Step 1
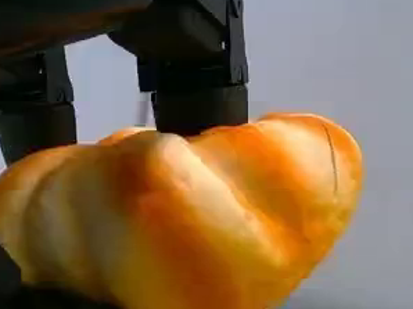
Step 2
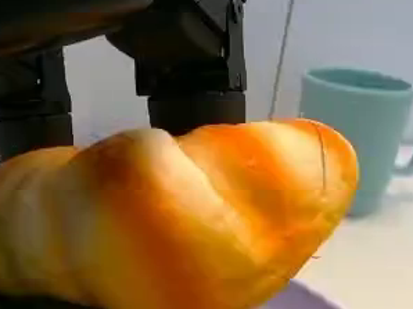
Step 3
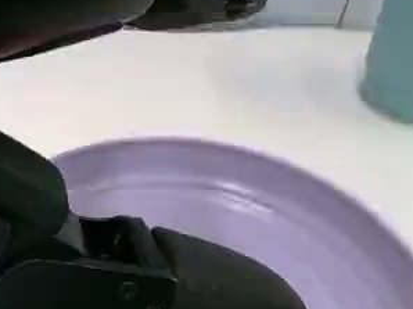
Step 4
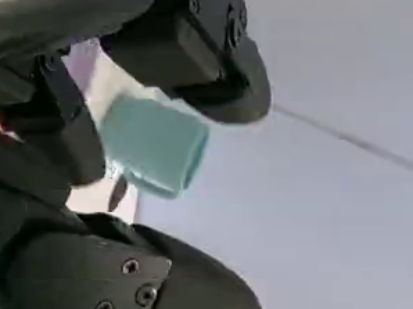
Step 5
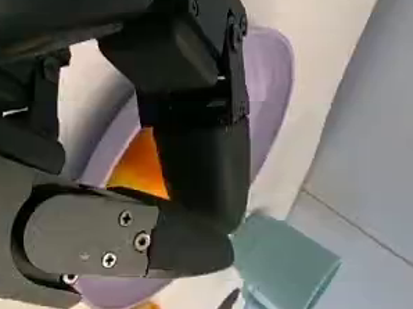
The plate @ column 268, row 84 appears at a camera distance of 37.4 cm.
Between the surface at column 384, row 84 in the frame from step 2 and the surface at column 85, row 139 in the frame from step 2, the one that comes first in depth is the surface at column 384, row 84 in the frame from step 2.
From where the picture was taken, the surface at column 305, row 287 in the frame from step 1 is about 44.2 cm away.
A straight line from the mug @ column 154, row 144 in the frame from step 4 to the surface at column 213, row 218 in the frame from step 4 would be 26.8 cm long.
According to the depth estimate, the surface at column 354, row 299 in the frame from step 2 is 30.0 cm from the camera.
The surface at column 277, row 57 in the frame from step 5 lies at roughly 35.5 cm from the camera.
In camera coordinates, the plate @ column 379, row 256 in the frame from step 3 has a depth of 24.8 cm.
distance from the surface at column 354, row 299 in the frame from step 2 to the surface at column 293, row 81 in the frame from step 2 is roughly 25.2 cm
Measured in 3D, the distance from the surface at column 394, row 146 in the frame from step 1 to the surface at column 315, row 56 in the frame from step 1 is 8.9 cm.
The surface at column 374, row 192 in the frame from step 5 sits 60.7 cm from the camera.
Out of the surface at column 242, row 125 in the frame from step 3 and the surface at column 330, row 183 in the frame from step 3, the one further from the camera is the surface at column 242, row 125 in the frame from step 3.
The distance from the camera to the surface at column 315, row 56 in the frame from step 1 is 42.1 cm.
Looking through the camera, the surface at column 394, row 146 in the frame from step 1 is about 41.5 cm away.
